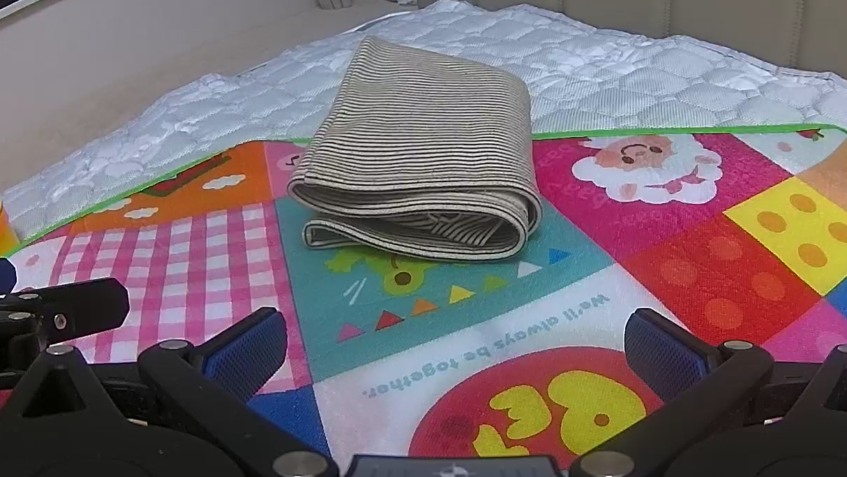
Tell me how wide the striped garment is.
A. 0.092 m B. 0.257 m C. 0.153 m D. 0.055 m
Answer: C.
Say which is nearer to the lens: the white quilt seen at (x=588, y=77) or the striped garment.
A. the striped garment B. the white quilt
Answer: A.
How far is the striped garment seen at (x=418, y=162) from the white quilt seen at (x=588, y=77)?
A. 0.316 m B. 0.548 m
Answer: A.
